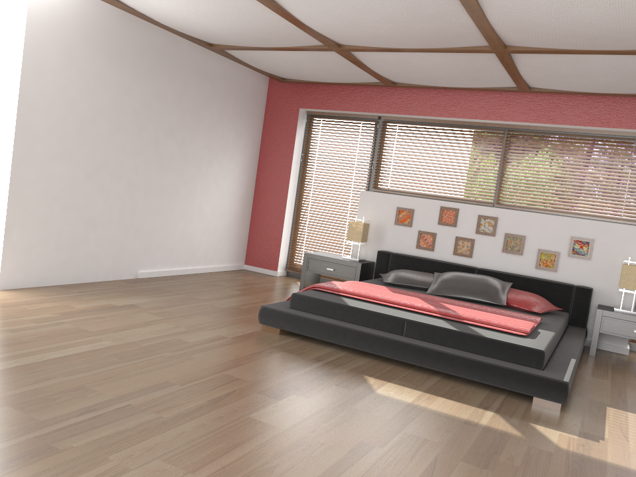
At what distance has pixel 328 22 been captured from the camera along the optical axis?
4.31 metres

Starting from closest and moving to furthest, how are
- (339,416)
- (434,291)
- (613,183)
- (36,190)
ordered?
(339,416), (36,190), (434,291), (613,183)

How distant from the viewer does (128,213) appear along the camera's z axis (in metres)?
5.65

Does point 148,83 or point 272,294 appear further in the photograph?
point 272,294

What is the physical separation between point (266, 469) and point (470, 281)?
3586mm

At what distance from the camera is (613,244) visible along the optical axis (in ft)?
18.3

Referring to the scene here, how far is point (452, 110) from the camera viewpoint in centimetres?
636

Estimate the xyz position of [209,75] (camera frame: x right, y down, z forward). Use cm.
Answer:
(-118, -177, 638)

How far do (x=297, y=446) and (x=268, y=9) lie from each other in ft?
10.3

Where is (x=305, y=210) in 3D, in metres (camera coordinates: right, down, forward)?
(-0.15, -0.35, 7.36)

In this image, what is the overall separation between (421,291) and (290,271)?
228 cm

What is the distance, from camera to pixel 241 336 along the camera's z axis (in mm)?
4195

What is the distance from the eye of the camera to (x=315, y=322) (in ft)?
13.9

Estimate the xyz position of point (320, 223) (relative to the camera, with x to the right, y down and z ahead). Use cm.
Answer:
(3, -18, 728)

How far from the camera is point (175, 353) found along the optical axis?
141 inches

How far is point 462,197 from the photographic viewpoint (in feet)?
21.5

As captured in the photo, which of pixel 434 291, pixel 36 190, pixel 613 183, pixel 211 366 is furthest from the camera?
pixel 613 183

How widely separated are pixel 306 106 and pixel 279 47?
1.82m

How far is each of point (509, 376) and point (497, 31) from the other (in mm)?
2329

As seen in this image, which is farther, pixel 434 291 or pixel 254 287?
pixel 254 287

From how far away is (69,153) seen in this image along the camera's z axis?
16.2ft

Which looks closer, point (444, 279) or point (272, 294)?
point (444, 279)

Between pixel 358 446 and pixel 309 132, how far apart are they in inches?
209
